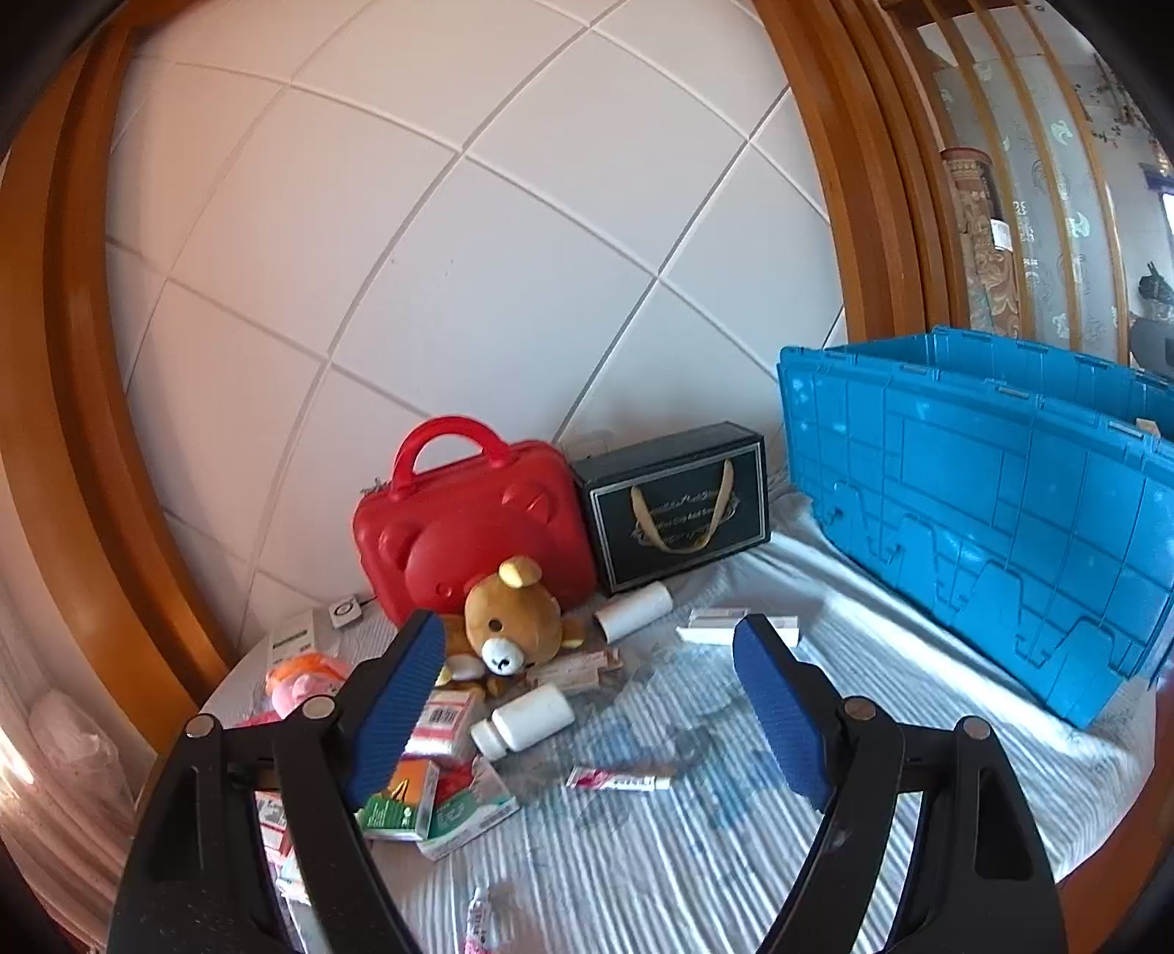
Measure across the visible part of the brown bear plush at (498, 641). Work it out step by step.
Actual span ~ 10.2 cm
Opposite edges: (468, 595), (519, 672)
Span in pixels = sqrt((519 - 468)**2 + (672 - 595)**2) = 92 px
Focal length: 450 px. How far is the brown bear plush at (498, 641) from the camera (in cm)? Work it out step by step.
Depth = focal length * actual span / span in pixels = 450 * 10.2 / 92 = 49.9 cm
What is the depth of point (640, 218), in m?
0.700
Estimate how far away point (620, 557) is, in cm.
62.3
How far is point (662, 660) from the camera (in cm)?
50.5
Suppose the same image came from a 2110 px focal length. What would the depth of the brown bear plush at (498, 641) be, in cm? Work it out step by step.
Depth = focal length * actual span / span in pixels = 2110 * 10.2 / 92 = 233.9 cm
